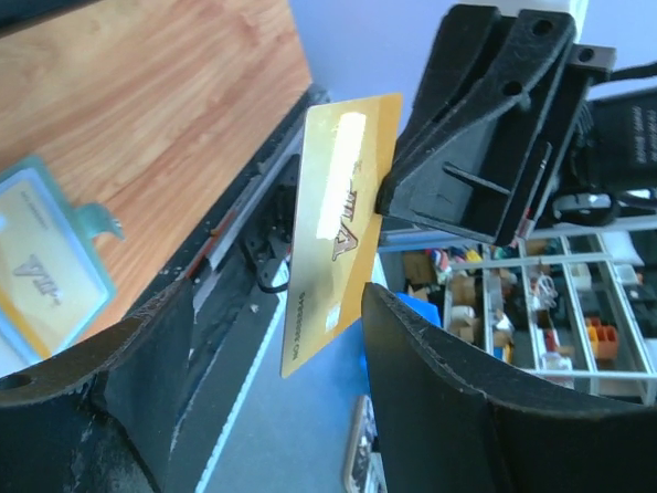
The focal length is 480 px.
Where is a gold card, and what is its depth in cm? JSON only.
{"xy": [349, 145], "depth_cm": 14.1}
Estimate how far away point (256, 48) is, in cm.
55.8
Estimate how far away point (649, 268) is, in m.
4.685
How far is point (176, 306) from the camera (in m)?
0.119
